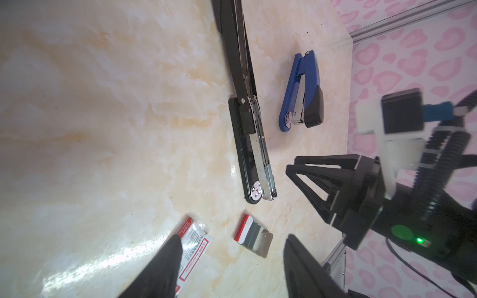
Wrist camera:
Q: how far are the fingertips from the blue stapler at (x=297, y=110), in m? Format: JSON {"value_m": 0.317}
